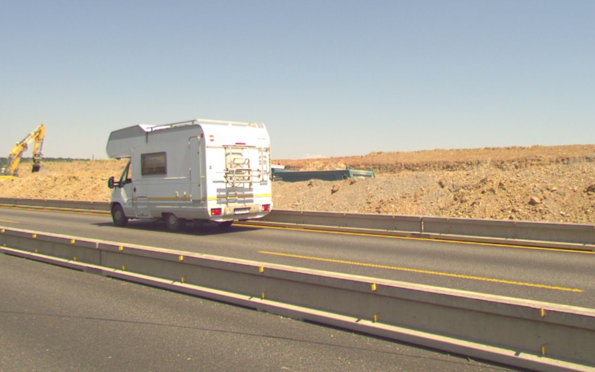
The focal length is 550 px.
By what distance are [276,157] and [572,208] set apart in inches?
351

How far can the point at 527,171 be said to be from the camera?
38860mm

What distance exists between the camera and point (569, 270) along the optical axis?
324 inches

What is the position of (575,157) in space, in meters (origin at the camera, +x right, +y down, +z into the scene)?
(19.12, -1.92, 37.28)

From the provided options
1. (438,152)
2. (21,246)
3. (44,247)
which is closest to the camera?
(44,247)

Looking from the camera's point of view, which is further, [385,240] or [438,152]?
[438,152]

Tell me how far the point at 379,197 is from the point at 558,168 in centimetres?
2238

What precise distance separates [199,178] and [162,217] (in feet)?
6.34

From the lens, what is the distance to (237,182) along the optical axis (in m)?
13.0

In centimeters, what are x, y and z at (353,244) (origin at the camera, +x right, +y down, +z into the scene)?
(122, 122, 1181)

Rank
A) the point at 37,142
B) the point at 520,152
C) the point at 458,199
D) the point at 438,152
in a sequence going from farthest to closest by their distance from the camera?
the point at 37,142 → the point at 438,152 → the point at 520,152 → the point at 458,199

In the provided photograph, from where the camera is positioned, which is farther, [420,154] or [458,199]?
[420,154]

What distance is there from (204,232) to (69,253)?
520 cm

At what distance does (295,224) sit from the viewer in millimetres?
15436

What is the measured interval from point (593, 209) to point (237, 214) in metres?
10.2

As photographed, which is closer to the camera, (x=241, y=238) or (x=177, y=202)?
(x=241, y=238)

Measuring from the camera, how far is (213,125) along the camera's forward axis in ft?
43.6

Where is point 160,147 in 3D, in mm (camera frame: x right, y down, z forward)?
(-3707, -1023, 14908)

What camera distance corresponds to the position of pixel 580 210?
51.7 feet

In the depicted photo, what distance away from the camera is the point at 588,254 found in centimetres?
982

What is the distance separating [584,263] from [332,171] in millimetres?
22261

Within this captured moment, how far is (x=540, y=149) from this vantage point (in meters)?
40.2

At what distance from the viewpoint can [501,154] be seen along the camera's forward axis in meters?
41.3
